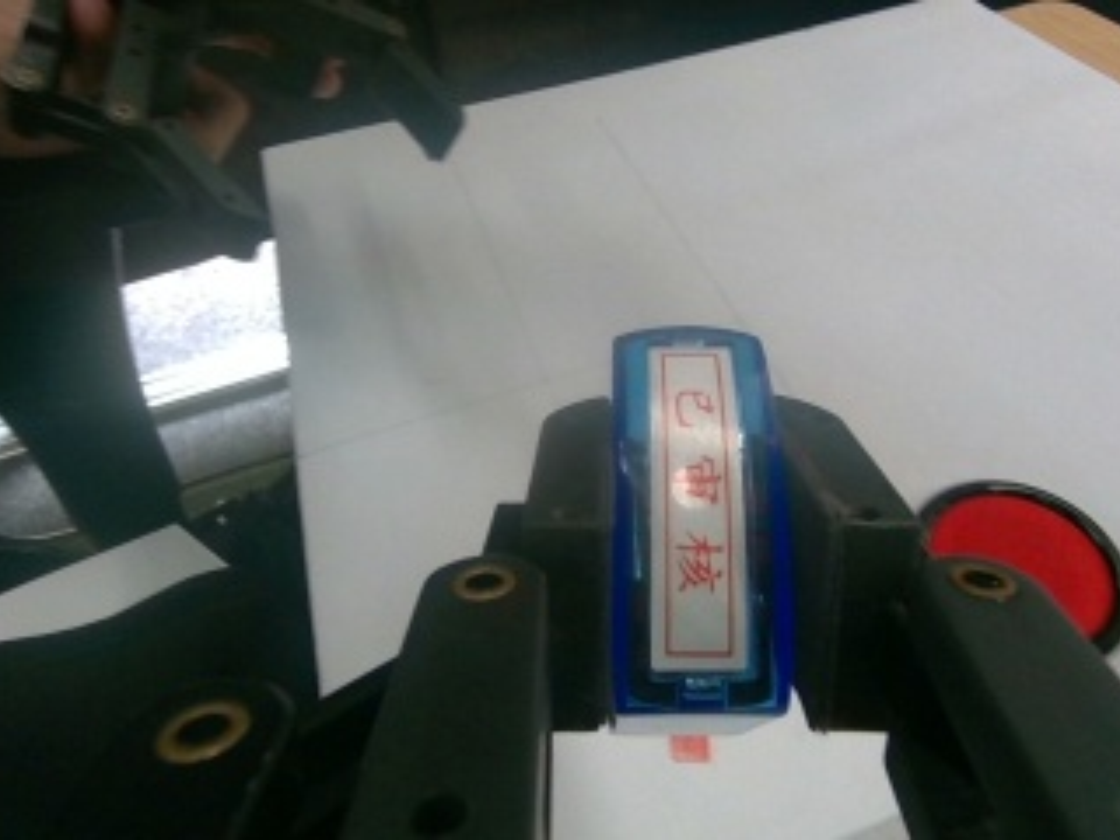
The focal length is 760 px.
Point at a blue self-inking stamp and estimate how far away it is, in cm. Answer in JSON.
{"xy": [705, 617], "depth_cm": 8.6}
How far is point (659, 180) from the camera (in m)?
0.420
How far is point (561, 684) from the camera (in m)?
0.079
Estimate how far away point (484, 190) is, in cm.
42.4
